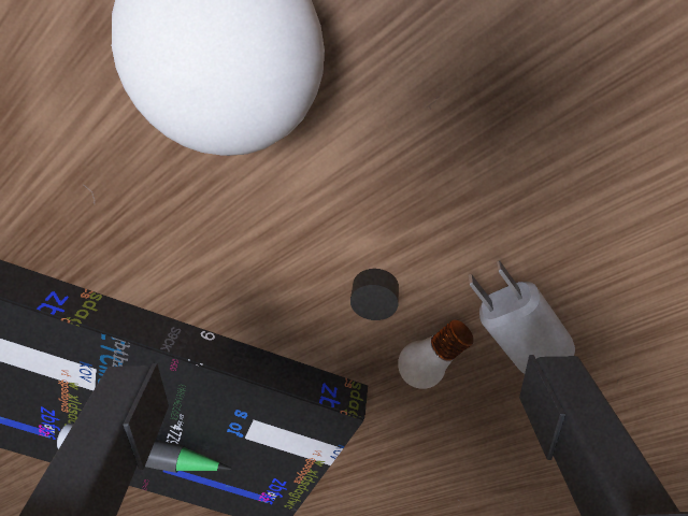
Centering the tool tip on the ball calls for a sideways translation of 2.8 cm left.
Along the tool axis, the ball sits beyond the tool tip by 1.9 cm.
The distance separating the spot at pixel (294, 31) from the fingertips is 9.2 cm.
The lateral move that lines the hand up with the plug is 7.3 cm right.
